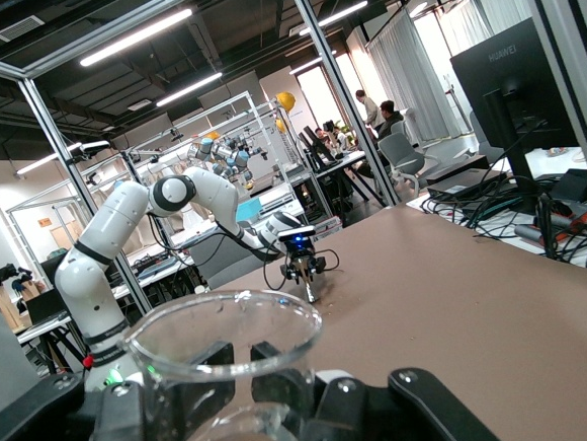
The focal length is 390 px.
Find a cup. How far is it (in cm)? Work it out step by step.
Location: (258, 395)
Endpoints: (141, 369), (311, 369)
Apparent size = 311 − 141 = 170 px
Actual size ≈ 4.6 cm
Depth = focal length × actual size ÷ apparent size = 390 × 4.6 ÷ 170 = 10.6 cm
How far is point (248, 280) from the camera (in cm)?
157.6
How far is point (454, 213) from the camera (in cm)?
124.6
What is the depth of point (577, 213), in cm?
84.6
